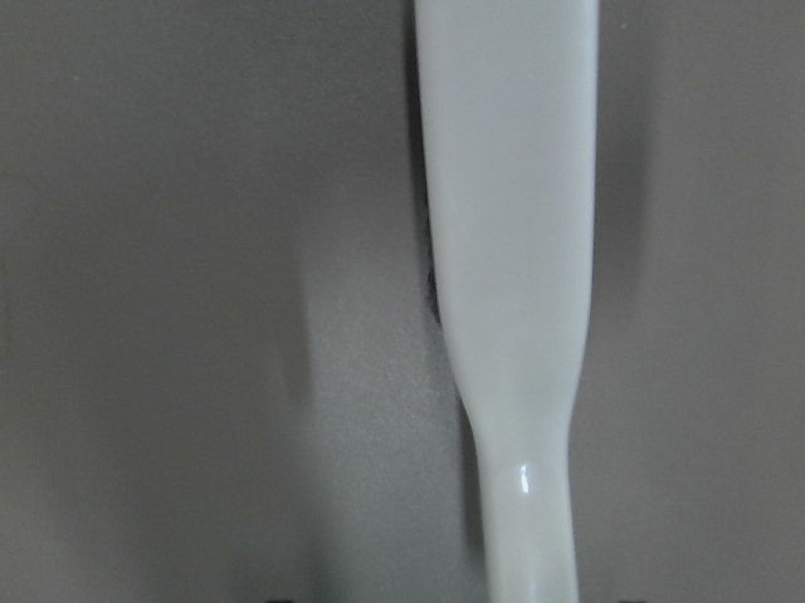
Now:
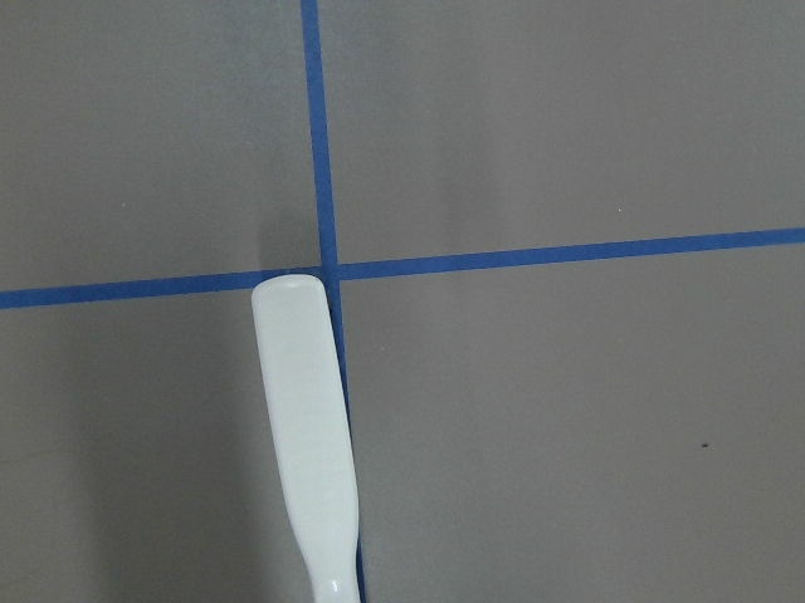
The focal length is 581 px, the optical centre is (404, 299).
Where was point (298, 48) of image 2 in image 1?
out of view
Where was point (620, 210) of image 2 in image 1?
out of view
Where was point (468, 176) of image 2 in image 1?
out of view
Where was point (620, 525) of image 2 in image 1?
out of view
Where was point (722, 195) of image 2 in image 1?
out of view
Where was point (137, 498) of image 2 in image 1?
[147, 276]
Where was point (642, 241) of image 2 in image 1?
out of view
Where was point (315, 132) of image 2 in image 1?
out of view
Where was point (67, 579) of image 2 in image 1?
[39, 396]
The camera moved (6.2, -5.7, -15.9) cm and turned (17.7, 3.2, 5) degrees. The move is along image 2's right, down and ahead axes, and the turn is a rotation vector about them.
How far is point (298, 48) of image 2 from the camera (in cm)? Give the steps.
In image 1: out of view, so can't triangulate
Depth by eye ≈ 34.9 cm
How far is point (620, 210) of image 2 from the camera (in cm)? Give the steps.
In image 1: out of view, so can't triangulate
Depth by eye ≈ 36.9 cm
